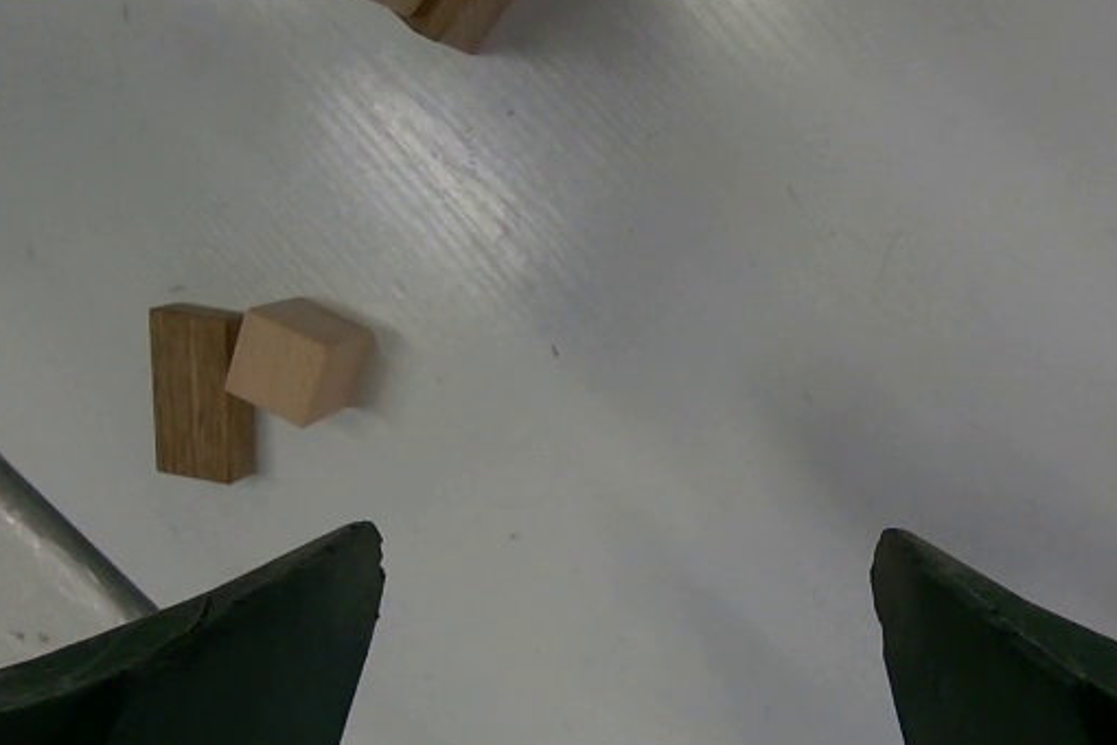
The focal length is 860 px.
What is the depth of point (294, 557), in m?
0.125
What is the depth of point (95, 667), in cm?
8.4
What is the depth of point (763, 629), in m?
0.299
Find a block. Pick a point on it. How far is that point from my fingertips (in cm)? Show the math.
Where the fingertips would meet: pixel (624, 545), depth ≈ 14.9 cm
Block: pixel (298, 356), depth ≈ 26.6 cm
Forward = object depth - fingertip depth = 26.6 - 14.9 = 11.7 cm
Right of the fingertips ≈ -10.5 cm
Down from the fingertips ≈ -4.4 cm
Distance = √(forward² + right² + down²) = √(11.7² + (-10.5)² + (-4.4)²) = 16.3 cm
